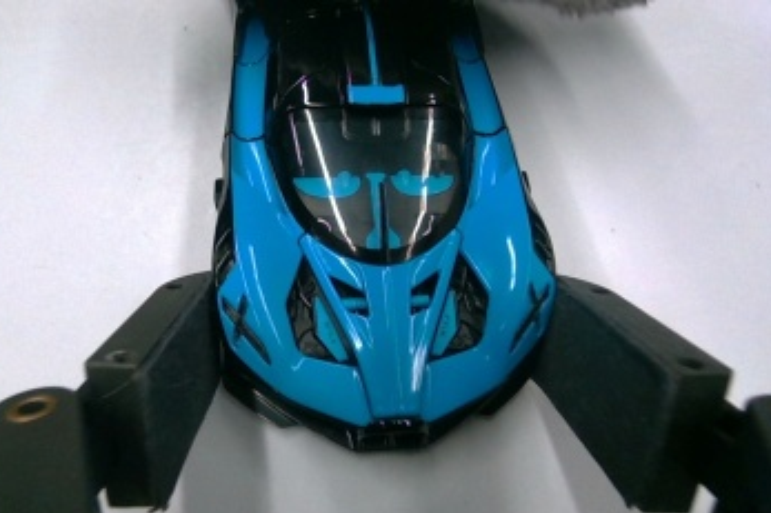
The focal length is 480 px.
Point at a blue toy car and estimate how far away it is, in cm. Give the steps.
Position in the image: (385, 254)
Opposite edges: (215, 229), (542, 221)
Size in pixels = √((542 - 215)² + (229 - 221)²) = 327 px
Real size ≈ 6.0 cm
Distance from the camera = focal length · real size / size in pixels = 480 · 6.0 / 327 = 8.8 cm
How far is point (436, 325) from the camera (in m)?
0.080
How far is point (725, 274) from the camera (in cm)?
12.0
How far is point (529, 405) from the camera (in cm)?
10.5
